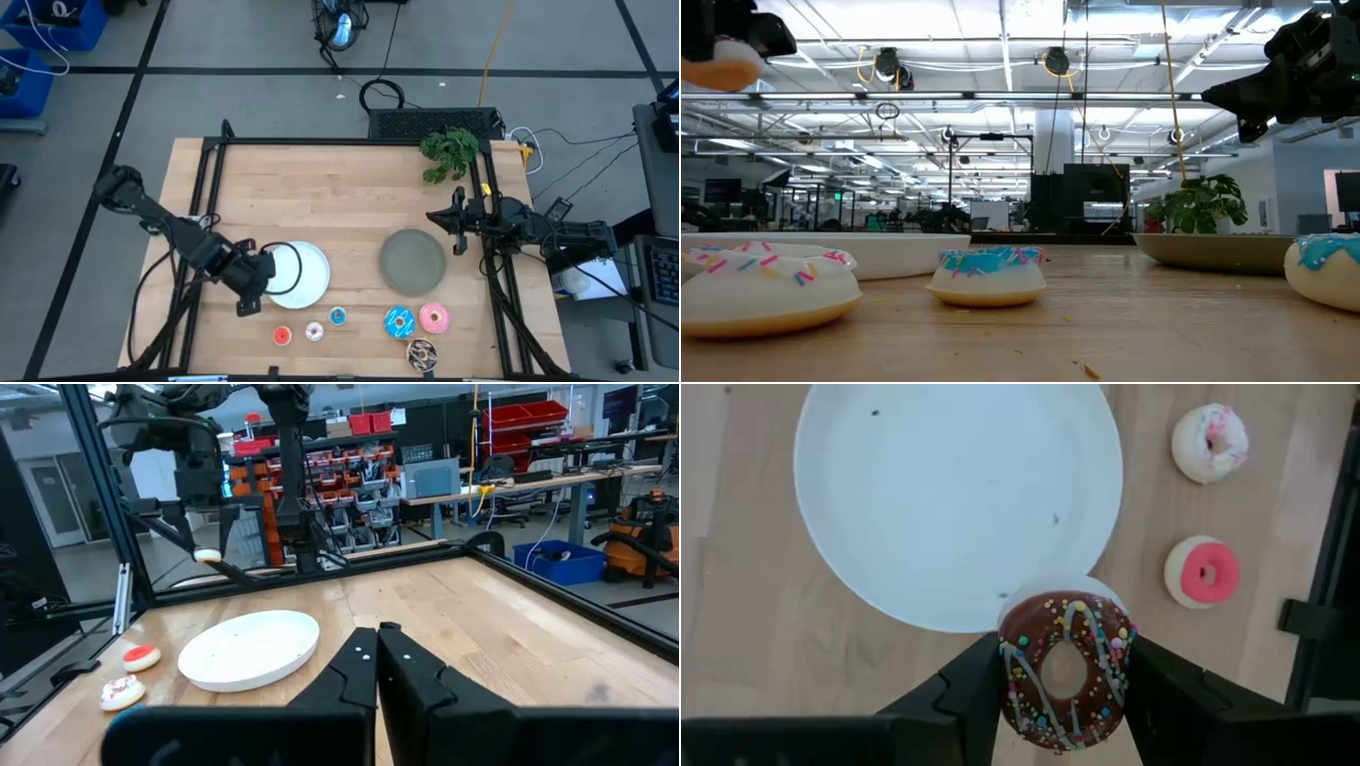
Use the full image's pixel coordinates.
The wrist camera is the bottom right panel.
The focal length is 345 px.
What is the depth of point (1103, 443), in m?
0.215
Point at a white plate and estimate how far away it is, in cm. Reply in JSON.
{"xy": [956, 501], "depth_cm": 21.9}
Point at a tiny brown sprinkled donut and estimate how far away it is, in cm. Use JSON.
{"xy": [1065, 671], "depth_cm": 9.0}
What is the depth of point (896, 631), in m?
0.226
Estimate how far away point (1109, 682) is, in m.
0.089
